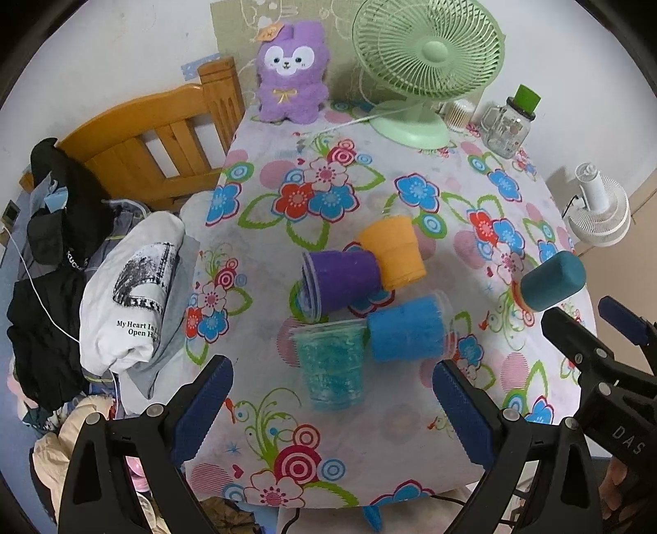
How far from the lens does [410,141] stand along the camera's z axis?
39.9cm

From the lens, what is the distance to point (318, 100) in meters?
0.38

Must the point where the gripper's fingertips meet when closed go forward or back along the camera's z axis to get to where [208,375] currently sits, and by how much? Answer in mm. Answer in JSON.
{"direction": "back", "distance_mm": 40}

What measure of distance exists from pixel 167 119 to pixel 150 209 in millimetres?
384

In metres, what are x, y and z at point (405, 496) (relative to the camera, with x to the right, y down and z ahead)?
(0.087, 0.246, 0.209)

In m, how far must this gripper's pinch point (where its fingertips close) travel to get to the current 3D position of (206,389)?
0.07

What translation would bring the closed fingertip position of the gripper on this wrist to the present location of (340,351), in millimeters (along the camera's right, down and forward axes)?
(8, 22, 84)

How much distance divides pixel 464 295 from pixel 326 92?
0.43 metres

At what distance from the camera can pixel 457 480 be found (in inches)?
8.43

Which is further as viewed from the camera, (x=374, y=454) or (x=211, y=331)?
(x=211, y=331)

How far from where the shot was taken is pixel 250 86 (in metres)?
0.40

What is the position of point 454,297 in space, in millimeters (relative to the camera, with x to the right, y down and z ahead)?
(160, 15, 300)

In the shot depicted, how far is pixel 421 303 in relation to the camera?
238mm

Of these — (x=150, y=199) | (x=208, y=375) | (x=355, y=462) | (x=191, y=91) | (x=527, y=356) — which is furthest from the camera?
(x=150, y=199)

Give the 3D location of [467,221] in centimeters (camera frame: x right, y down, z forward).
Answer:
(21.5, -10.2, 34.6)

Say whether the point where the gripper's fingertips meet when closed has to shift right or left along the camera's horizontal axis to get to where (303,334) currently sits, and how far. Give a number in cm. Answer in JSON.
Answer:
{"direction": "left", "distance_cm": 2.5}

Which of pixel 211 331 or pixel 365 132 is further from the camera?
pixel 365 132

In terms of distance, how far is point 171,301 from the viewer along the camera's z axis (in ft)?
1.37

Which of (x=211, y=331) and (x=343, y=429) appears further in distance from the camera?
(x=211, y=331)

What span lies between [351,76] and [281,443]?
0.65 m

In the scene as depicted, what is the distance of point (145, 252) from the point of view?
0.42m

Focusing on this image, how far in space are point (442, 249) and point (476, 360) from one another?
6.17 inches

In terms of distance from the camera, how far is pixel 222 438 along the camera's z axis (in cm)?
23.0

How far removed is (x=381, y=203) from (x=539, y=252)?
0.30 metres

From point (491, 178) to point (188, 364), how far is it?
1.939 ft

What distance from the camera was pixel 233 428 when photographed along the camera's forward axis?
9.29 inches

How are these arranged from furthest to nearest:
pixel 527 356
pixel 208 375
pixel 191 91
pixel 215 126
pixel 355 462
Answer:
pixel 215 126 > pixel 191 91 > pixel 527 356 > pixel 355 462 > pixel 208 375
